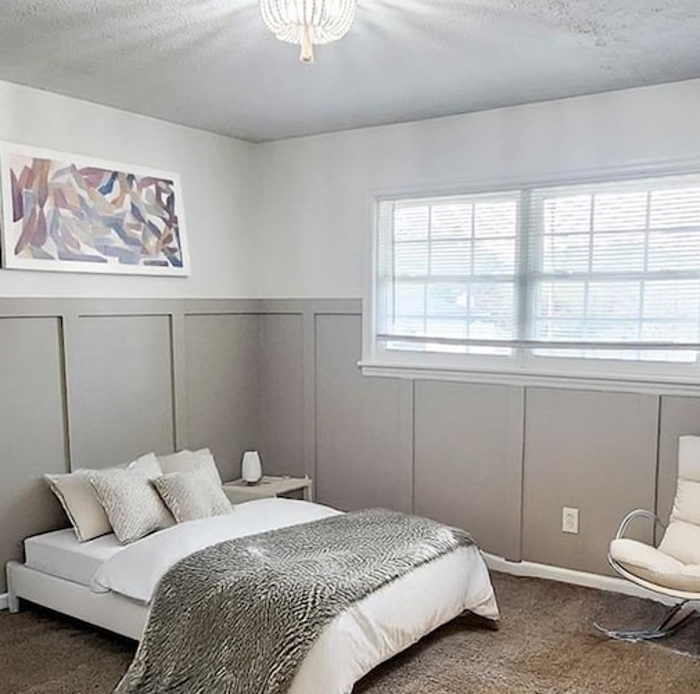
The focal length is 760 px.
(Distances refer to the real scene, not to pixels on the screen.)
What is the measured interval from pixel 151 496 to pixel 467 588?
5.09ft

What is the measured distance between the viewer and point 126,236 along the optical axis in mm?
4169

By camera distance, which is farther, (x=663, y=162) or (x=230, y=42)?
(x=663, y=162)

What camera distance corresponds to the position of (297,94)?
3801 millimetres

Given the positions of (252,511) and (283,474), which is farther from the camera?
(283,474)

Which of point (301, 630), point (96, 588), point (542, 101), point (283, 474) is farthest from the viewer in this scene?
point (283, 474)

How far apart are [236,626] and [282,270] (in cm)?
270

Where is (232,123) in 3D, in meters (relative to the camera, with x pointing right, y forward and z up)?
(-0.68, 4.44, 1.30)

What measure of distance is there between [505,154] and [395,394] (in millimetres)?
1502

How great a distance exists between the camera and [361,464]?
4.69m

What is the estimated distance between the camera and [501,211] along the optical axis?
418cm

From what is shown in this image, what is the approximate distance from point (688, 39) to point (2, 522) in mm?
3701

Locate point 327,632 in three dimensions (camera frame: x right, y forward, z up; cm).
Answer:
(-8, 260, -98)

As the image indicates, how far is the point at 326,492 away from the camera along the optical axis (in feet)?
15.9

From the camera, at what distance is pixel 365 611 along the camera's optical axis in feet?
9.01

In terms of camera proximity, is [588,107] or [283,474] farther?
[283,474]

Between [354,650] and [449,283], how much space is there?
2304mm

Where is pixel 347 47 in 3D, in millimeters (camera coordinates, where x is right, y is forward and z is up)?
(-10, 3084, 1209)

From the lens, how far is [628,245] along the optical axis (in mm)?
3780

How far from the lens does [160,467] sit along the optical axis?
4.03 m

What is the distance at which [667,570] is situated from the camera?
10.0 ft

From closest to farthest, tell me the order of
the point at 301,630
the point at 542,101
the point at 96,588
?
the point at 301,630
the point at 96,588
the point at 542,101

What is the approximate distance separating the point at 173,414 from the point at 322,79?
212 cm
